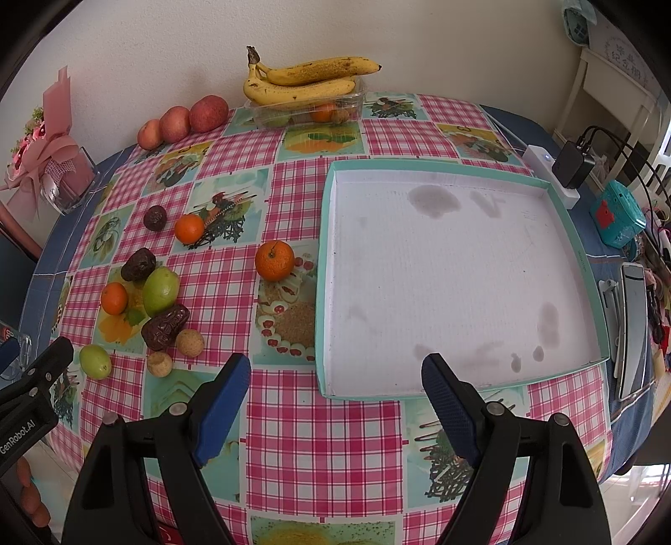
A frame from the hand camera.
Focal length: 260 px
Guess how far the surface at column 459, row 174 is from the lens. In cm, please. approx. 25.6 centimeters
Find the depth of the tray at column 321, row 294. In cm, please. approx. 19.6 centimeters
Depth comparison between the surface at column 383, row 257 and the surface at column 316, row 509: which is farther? the surface at column 383, row 257
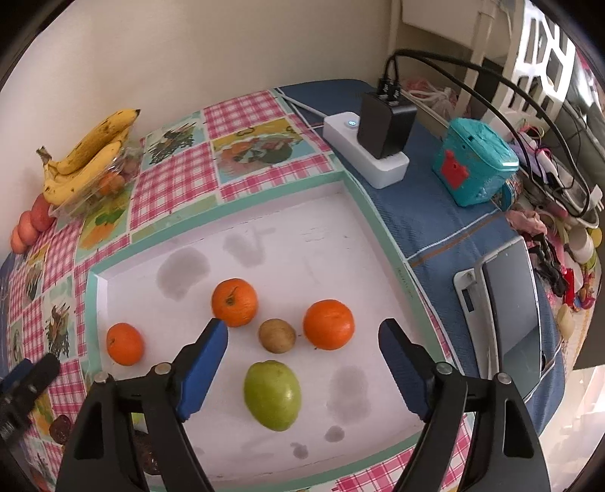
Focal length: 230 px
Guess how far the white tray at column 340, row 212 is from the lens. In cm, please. approx. 21.8 centimeters
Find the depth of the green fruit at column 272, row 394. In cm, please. approx. 12.7 centimeters
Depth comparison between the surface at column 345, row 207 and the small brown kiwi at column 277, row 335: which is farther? the surface at column 345, row 207
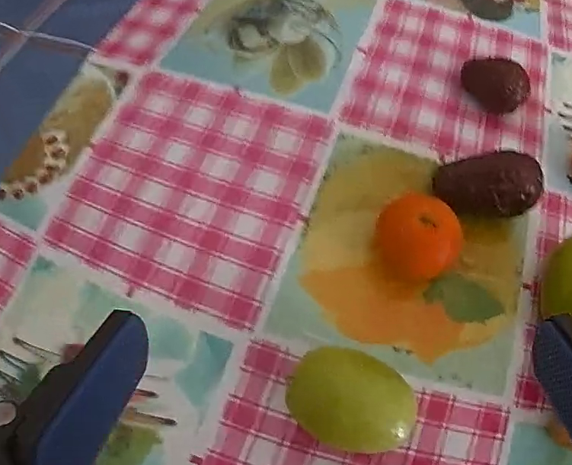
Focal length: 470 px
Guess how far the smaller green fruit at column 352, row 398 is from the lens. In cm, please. approx. 16.4 centimeters
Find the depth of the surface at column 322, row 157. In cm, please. approx. 24.8 centimeters
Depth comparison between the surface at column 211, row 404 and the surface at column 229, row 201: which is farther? the surface at column 229, row 201
